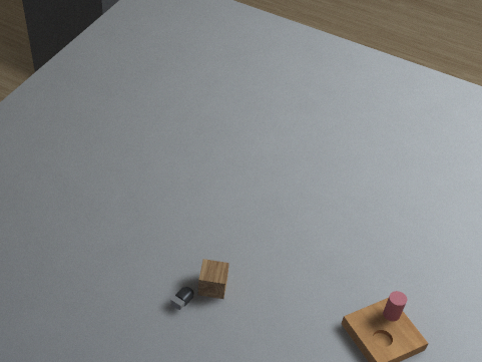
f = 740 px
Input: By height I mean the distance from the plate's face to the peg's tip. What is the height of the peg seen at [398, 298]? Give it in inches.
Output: 1.5
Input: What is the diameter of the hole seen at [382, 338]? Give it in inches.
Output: 1.0
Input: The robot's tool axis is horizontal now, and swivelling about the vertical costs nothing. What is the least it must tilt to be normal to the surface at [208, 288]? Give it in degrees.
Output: 0
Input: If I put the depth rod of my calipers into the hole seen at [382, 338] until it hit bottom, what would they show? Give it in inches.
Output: 0.3
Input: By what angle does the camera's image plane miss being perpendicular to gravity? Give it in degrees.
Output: 44
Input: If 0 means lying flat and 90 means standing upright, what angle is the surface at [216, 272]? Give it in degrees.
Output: 0
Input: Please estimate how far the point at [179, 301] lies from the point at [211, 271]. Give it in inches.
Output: 2.4
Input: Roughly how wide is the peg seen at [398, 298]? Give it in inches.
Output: 0.9
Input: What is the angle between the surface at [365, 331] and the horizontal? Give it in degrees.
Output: 0
